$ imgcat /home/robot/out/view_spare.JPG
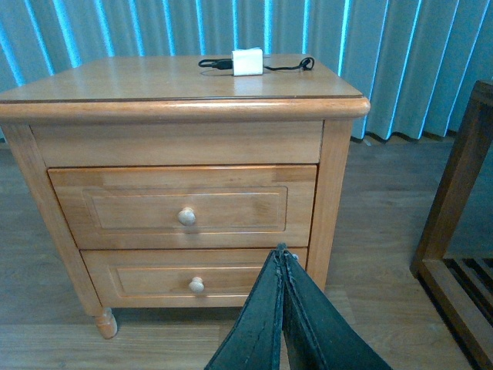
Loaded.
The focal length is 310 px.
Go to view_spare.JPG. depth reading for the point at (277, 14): 124 cm
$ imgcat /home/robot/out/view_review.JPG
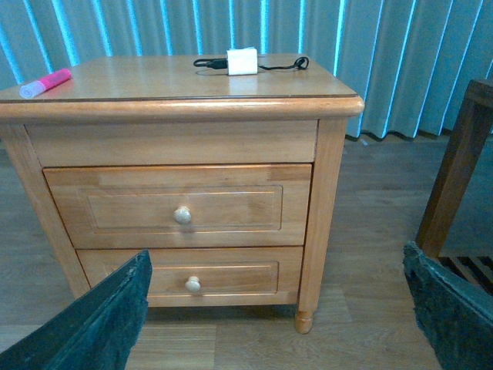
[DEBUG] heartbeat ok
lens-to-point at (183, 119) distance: 38 cm
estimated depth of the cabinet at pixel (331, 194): 45 cm
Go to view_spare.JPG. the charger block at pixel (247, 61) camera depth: 49 cm
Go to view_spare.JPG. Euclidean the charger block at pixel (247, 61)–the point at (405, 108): 128 cm
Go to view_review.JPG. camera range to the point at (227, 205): 45 cm
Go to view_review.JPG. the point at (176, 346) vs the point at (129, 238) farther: The point at (176, 346)
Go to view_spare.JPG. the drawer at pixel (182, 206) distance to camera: 45 cm
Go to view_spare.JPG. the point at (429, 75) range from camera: 135 cm
